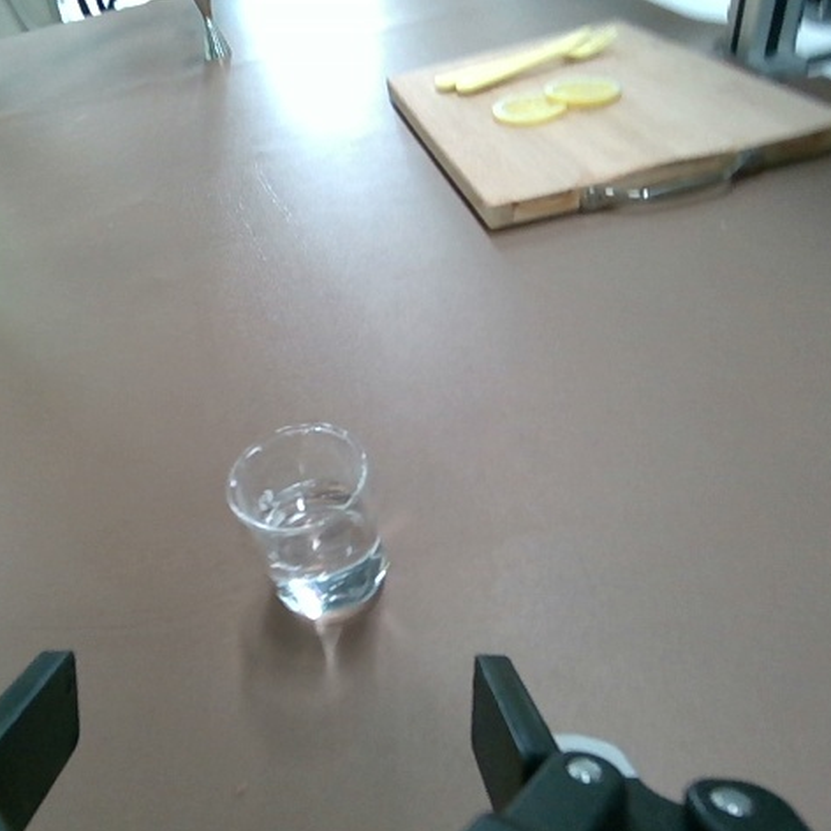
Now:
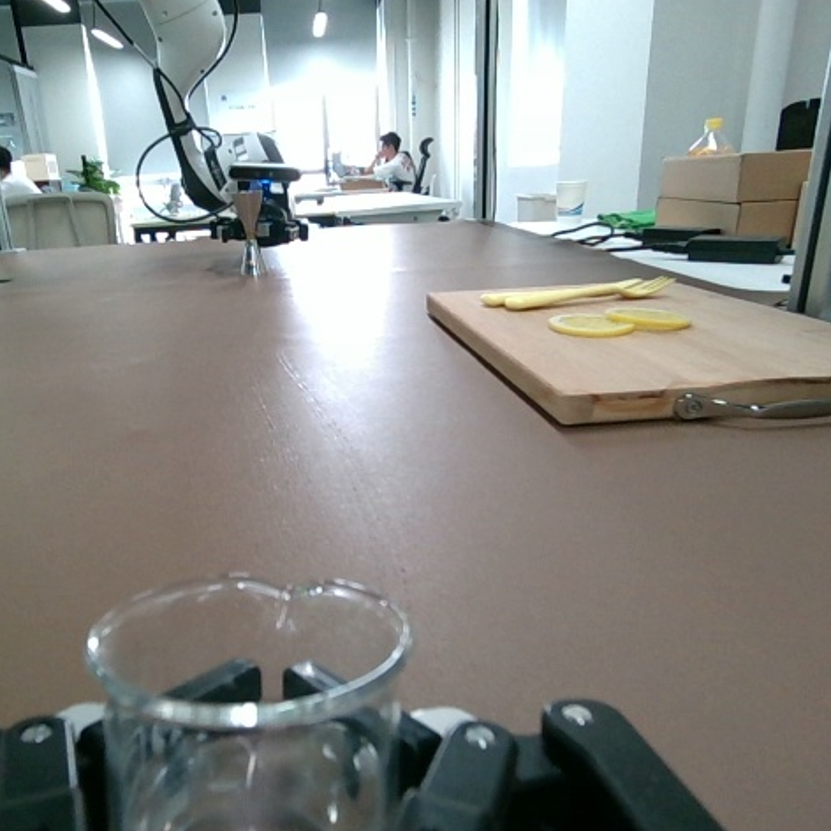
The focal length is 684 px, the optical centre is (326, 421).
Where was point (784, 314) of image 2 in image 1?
[710, 65]
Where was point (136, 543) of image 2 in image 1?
[186, 380]
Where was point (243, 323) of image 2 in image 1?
[220, 134]
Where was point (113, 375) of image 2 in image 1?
[121, 220]
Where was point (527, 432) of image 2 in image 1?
[463, 239]
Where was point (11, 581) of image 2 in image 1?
[112, 420]
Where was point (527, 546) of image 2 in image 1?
[450, 347]
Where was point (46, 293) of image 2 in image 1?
[21, 114]
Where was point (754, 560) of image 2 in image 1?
[600, 338]
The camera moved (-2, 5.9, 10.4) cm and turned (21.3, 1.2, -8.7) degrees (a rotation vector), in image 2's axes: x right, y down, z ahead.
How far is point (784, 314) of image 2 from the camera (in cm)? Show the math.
In image 1: (710, 65)
Lens distortion: small
Corrected for the turn = (710, 65) rotated by (-21.3, -1.2, 8.7) degrees = (682, 400)
Disparity in x = 682 − 784 = -102 px
Pixels from centre = 682 − 326 = 356 px
Depth = (focal length × move right − pixels from centre × move ahead) ÷ disparity = (684 × (-2) − 356 × 10.4) ÷ (-102) = (-1368 − 3702.4) ÷ (-102) = -5070.4 ÷ (-102) = 49.7 cm
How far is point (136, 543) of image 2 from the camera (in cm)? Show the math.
In image 1: (186, 380)
Lens distortion: small
Corrected for the turn = (186, 380) rotated by (-21.3, -1.2, 8.7) degrees = (153, 617)
Disparity in y = 617 − 543 = 74 px
Pixels from centre = 617 − 421 = 196 px
Depth = (focal length × move down − pixels from centre × move ahead) ÷ disparity = (684 × 5.9 − 196 × 10.4) ÷ 74 = (4035.6 − 2038.4) ÷ 74 = 1997.2 ÷ 74 = 27.0 cm
